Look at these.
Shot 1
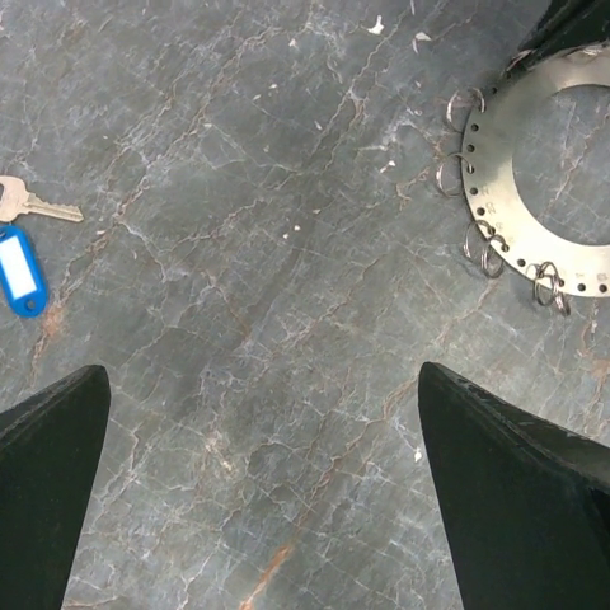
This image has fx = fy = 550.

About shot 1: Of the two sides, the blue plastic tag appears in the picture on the left.
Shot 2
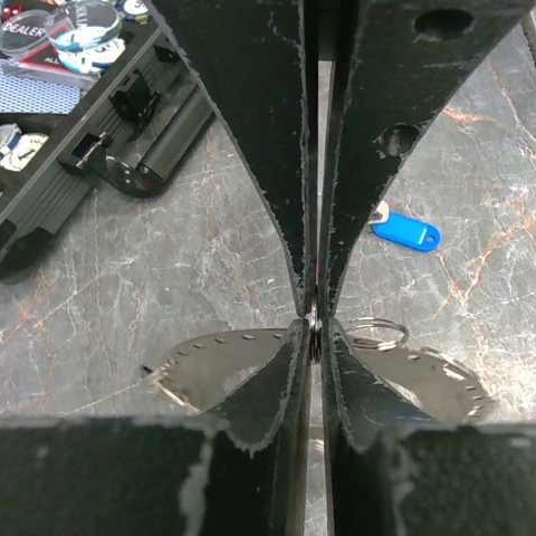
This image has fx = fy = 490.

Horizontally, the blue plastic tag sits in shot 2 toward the right.
